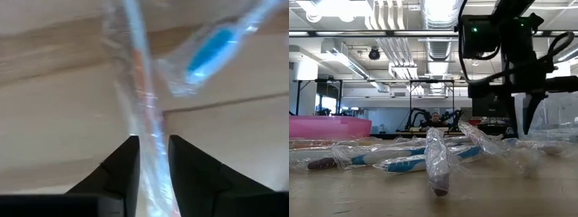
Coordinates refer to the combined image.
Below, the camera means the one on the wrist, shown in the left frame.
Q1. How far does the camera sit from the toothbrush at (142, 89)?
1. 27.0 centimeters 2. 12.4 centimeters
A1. 2

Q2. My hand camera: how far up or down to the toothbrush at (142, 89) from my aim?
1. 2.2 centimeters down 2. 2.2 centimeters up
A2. 2

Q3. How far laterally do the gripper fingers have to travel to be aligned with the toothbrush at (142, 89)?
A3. 0.8 centimeters left

